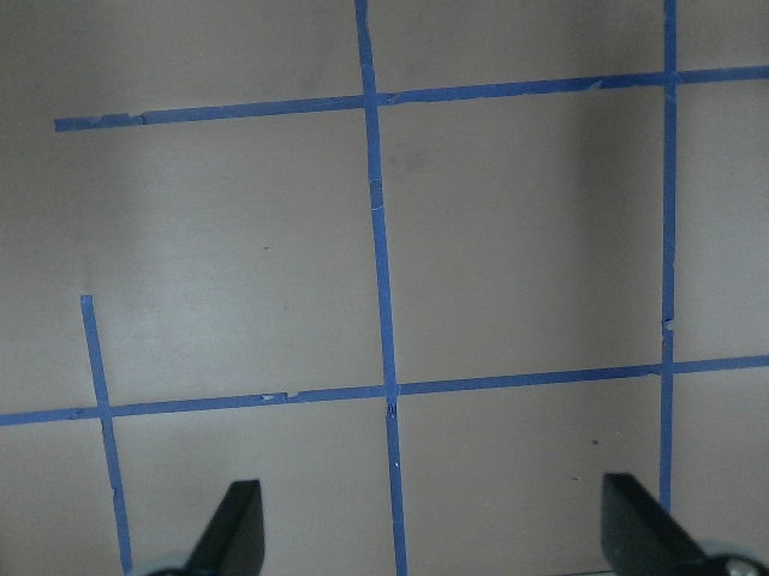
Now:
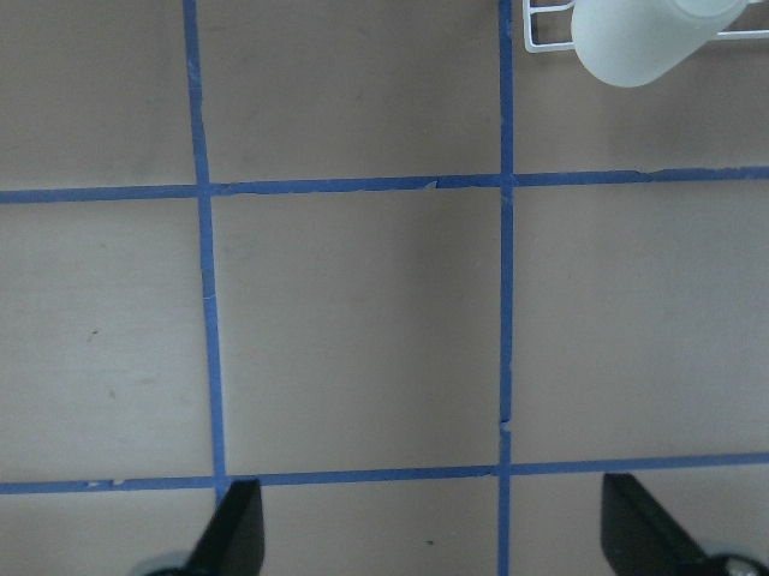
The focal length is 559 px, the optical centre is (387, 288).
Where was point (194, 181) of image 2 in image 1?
[360, 92]
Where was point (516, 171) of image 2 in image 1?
[679, 68]
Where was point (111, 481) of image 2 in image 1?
[284, 394]
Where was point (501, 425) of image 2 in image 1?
[664, 324]
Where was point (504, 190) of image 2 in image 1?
[667, 88]
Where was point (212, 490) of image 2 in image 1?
[384, 398]
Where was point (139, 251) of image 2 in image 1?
[309, 165]
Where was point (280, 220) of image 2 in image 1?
[446, 127]
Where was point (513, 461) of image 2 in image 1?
[676, 360]
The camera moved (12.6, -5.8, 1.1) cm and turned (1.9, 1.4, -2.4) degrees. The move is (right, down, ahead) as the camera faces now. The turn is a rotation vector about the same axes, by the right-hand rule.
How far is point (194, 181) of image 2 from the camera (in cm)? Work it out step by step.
Same point in image 1: (360, 92)
Lens distortion: small
Corrected for the turn = (360, 92) rotated by (-1.9, -1.4, 2.4) degrees = (354, 111)
Parallax in x = 354 - 194 = 160 px
Pixels from centre = 354 - 387 = -33 px
Depth = (focal length * move right - pixels from centre * move ahead) / parallax = (559 * 12.6 - (-33) * 1.1) / 160 = (7043.4 - (-36.3)) / 160 = 7079.7 / 160 = 44.2 cm
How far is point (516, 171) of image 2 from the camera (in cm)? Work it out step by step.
Same point in image 1: (679, 68)
Lens distortion: small
Corrected for the turn = (679, 68) rotated by (-1.9, -1.4, 2.4) degrees = (667, 103)
Parallax in x = 667 - 516 = 151 px
Pixels from centre = 667 - 387 = 280 px
Depth = (focal length * move right - pixels from centre * move ahead) / parallax = (559 * 12.6 - 280 * 1.1) / 151 = (7043.4 - 308) / 151 = 6735.4 / 151 = 44.6 cm
